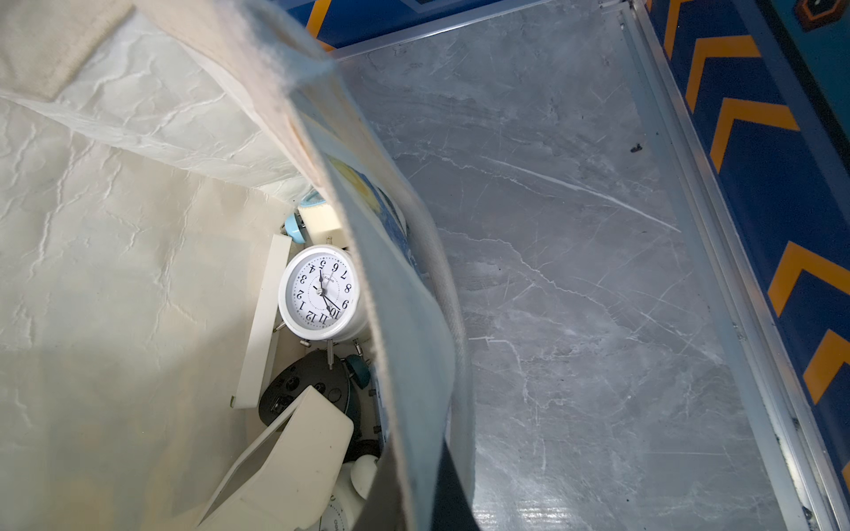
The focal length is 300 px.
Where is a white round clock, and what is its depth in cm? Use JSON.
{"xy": [323, 312], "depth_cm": 28.0}
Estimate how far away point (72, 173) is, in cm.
18.5
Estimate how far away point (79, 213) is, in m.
0.197
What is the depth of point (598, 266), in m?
0.331
